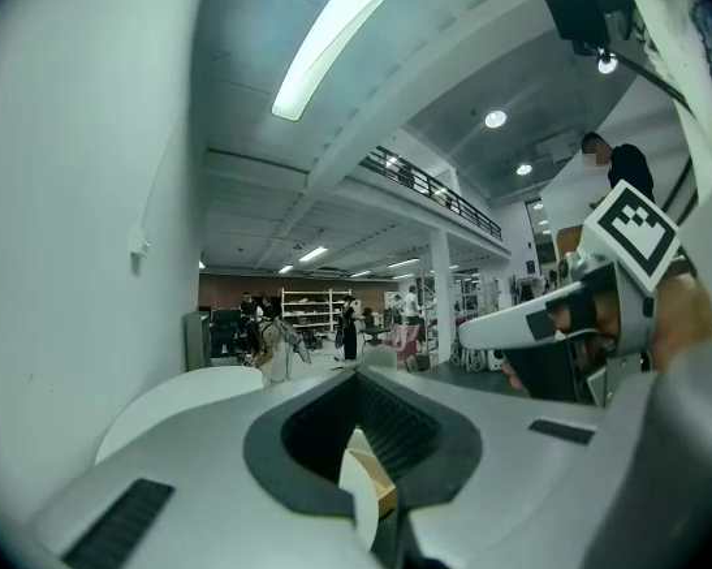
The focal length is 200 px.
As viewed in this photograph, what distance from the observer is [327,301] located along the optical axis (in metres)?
5.814

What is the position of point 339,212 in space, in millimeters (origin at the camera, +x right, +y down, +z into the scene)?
(-284, -1204, 3157)

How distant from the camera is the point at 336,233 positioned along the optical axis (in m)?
4.058

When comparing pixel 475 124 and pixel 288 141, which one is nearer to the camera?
pixel 288 141

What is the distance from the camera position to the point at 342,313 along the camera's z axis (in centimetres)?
464.2

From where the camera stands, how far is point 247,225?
3.207 metres

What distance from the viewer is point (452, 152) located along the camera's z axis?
14.194 ft

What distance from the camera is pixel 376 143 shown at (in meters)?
1.360

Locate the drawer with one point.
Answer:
(375, 492)

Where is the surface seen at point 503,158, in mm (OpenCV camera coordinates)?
(4297, -3595, 4260)

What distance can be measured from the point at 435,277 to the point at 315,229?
249.1 cm

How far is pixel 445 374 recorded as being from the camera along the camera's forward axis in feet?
8.893

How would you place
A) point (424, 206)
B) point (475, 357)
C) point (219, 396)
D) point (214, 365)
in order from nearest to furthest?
point (219, 396) < point (214, 365) < point (475, 357) < point (424, 206)

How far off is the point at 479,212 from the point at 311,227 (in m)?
5.011

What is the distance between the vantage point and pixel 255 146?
1.496 meters

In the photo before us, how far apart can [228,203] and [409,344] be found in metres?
4.066

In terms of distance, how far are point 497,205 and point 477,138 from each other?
3529mm

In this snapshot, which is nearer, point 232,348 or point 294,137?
point 294,137
